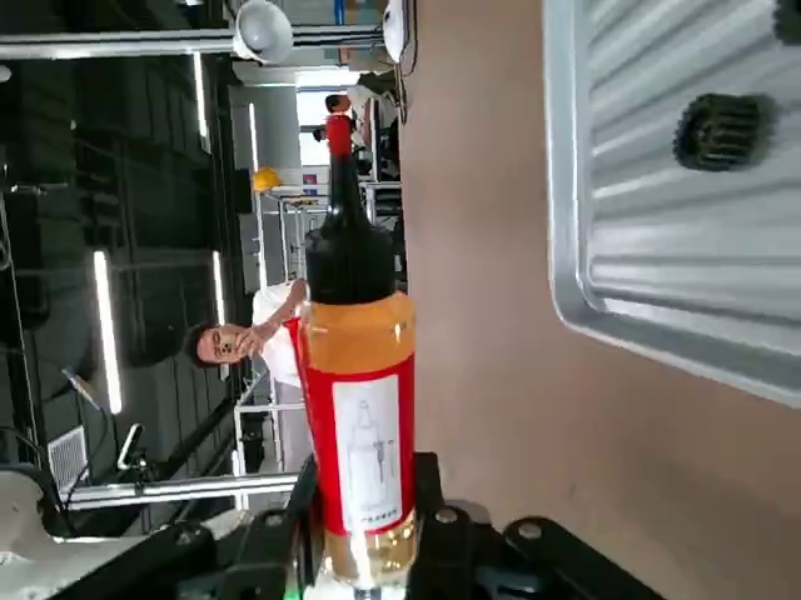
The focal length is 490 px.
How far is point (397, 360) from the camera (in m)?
0.117
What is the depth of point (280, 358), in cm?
207.4
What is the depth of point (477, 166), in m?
0.463
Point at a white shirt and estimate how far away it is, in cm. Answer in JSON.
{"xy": [279, 353], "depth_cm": 206.3}
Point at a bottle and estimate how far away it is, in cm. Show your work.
Location: (357, 319)
Opposite edges: (298, 352), (413, 351)
Span in the image = √((413 − 298)² + (352 − 351)²) = 115 px
Actual span ≈ 2.8 cm
Depth = focal length × actual span / span in the image = 490 × 2.8 / 115 = 11.9 cm
